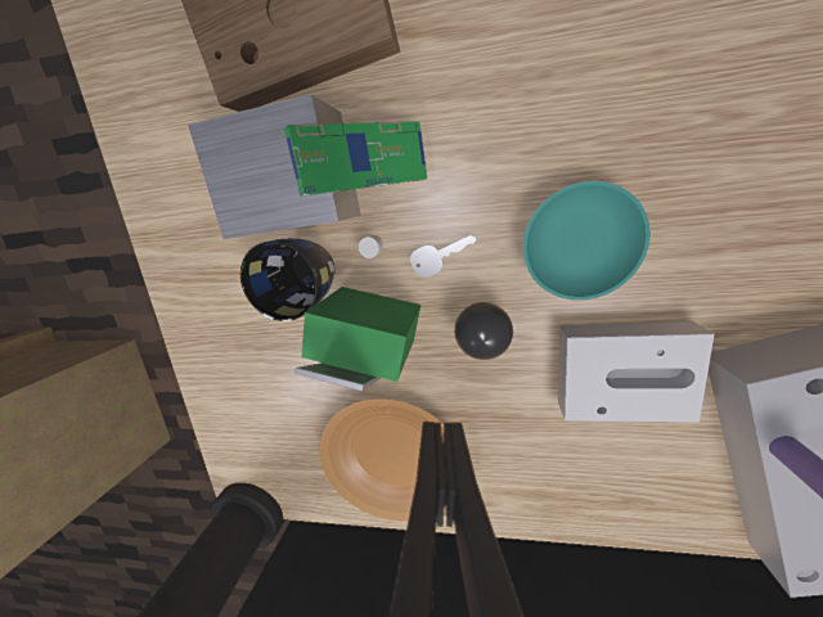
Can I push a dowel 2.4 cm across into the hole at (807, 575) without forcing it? No
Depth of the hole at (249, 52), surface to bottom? 1.7 cm
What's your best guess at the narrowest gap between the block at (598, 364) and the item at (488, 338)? 4.3 cm
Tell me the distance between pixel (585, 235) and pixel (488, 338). 11.5 cm
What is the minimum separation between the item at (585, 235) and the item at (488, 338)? 3.4 cm
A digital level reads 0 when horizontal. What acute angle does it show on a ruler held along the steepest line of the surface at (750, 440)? 90°
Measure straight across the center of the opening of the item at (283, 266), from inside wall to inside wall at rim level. 6.1 cm
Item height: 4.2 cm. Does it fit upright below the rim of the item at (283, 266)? Yes
